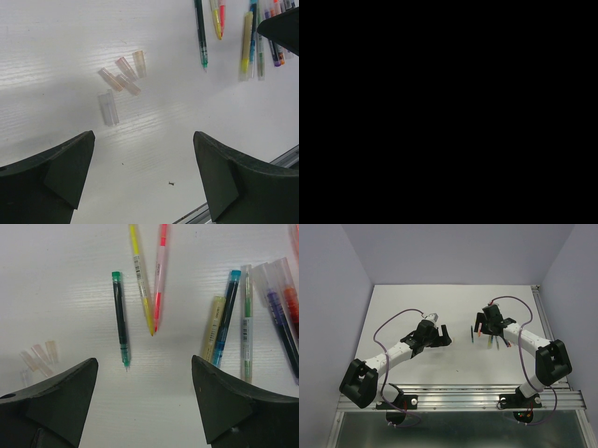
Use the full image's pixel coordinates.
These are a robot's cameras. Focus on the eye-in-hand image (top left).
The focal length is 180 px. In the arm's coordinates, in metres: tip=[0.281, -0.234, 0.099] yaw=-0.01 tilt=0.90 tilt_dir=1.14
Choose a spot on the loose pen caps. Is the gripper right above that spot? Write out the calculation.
Loose pen caps: at (113, 81)
Spot straight below the gripper: (113, 122)
Error right in the image ≈ 0.000 m
Error up in the image ≈ 0.050 m
Image right, in the arm's axes = (cos(yaw), sin(yaw)) = (cos(-0.01), sin(-0.01)) = (1.000, -0.010)
Image up, in the arm's axes = (-sin(yaw), cos(yaw)) = (0.010, 1.000)
Move = error right × image right + error up × image up = 0.000 × (1.000, -0.010) + 0.050 × (0.010, 1.000) = (0.001, 0.050) m
New position = tip + move = (0.281, -0.234) + (0.001, 0.050) = (0.282, -0.184) m
Length of the move = √(0.001² + 0.050²) = 0.050 m
Lined up (within 0.02 m)? 0.050 ≥ 0.02, so no
